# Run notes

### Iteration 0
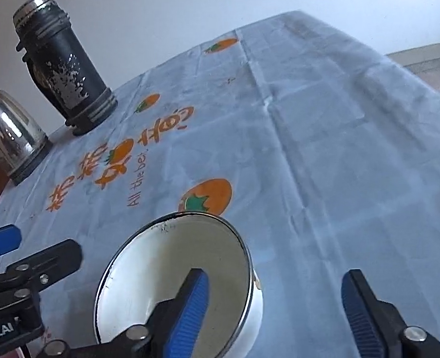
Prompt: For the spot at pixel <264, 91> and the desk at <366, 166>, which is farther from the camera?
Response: the spot at pixel <264, 91>


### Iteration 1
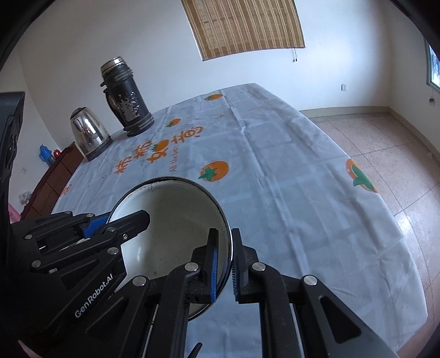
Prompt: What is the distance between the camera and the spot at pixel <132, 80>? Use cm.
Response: approximately 46.9 centimeters

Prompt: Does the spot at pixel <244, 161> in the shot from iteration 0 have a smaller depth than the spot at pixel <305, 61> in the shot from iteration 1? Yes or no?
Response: yes

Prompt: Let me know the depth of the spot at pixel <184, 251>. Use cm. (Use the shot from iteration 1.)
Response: approximately 13.9 centimeters

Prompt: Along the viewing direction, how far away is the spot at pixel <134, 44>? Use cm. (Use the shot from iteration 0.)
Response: approximately 170.8 centimeters

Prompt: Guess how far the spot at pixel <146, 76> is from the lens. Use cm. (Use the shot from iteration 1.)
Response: approximately 139.6 centimeters

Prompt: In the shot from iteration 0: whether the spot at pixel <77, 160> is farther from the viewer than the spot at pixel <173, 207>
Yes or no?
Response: yes

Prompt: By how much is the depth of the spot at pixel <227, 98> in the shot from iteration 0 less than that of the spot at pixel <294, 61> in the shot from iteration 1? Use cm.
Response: 97.6 centimeters

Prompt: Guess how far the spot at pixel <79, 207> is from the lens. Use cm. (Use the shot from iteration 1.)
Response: approximately 36.5 centimeters

